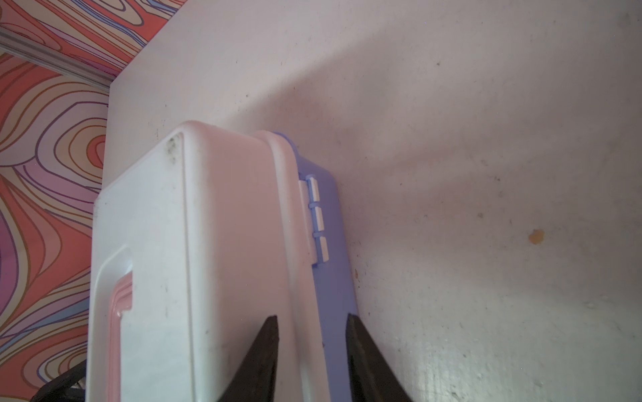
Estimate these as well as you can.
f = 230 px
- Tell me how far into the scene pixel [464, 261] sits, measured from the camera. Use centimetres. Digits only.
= 14.2
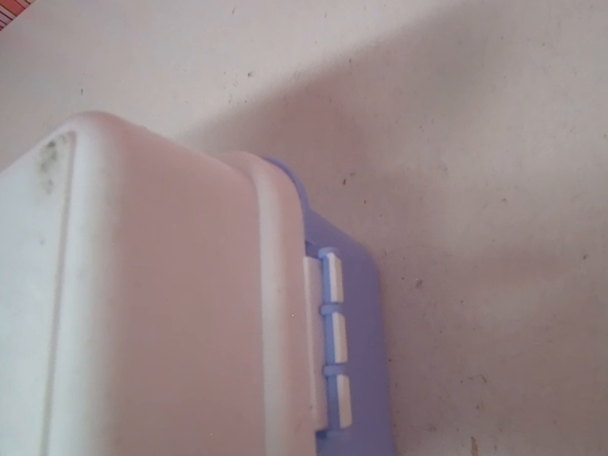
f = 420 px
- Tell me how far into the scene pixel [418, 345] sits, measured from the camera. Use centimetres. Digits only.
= 16.4
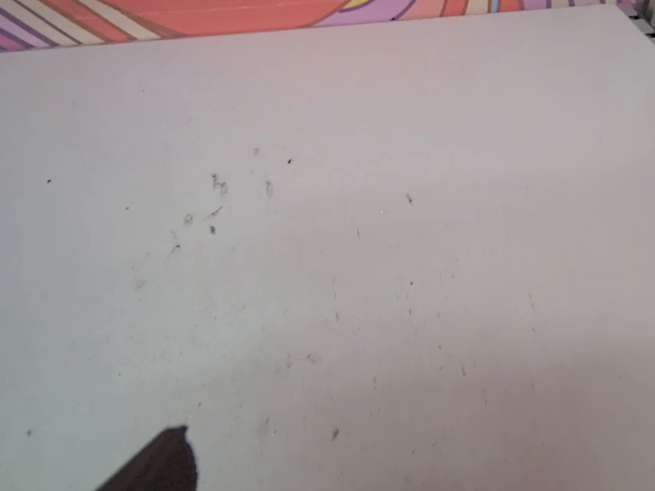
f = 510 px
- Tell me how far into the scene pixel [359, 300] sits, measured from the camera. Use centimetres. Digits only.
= 22.7
